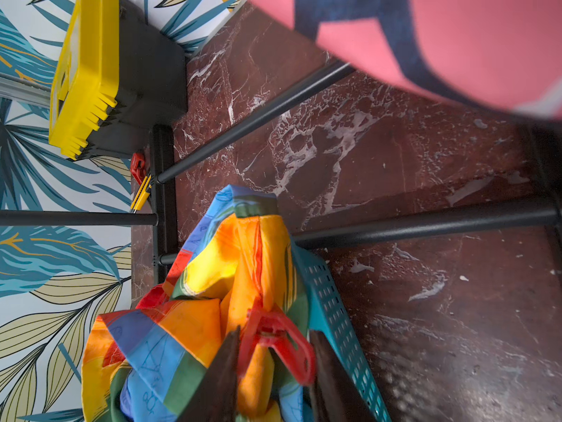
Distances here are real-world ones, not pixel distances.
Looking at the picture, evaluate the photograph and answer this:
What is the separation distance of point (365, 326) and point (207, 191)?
0.322 m

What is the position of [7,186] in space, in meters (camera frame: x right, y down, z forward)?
(-0.643, -0.053, 0.532)

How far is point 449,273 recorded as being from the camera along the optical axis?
20.5 centimetres

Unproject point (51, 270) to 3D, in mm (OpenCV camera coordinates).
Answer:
(-574, 140, 572)

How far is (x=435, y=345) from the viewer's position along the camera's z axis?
20.9 cm

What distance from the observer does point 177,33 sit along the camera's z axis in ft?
1.542

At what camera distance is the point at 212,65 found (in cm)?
43.5

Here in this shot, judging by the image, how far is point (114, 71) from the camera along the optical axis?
0.367 meters

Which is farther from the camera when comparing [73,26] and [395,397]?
[73,26]

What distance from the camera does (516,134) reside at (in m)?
0.182

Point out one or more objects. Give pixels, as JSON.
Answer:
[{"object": "pink jacket", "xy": [489, 55]}]

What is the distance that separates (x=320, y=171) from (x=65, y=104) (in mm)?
480

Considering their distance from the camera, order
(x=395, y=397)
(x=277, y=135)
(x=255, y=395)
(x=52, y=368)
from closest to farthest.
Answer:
(x=255, y=395)
(x=395, y=397)
(x=277, y=135)
(x=52, y=368)

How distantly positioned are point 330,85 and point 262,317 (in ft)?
0.856

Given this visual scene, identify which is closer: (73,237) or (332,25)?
(332,25)

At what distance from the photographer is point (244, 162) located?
369 millimetres

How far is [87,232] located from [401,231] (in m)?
0.776

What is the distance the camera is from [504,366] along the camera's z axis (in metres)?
0.182
